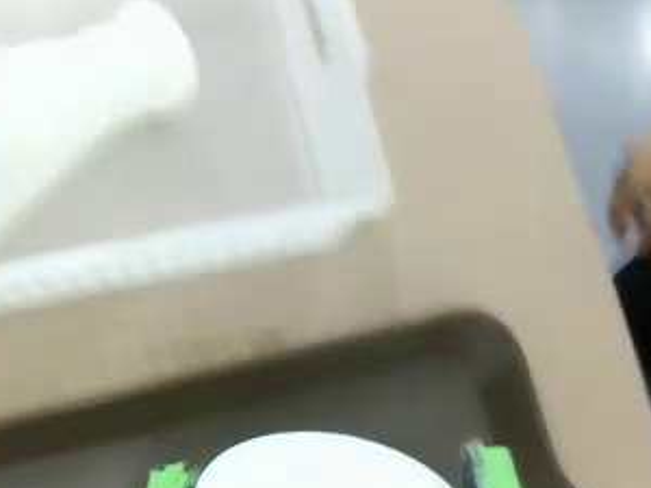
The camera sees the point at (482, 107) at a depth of 43 cm.
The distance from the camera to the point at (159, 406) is 33 cm.
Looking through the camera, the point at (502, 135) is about 42 cm away.
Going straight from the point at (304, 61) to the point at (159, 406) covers 18 cm.
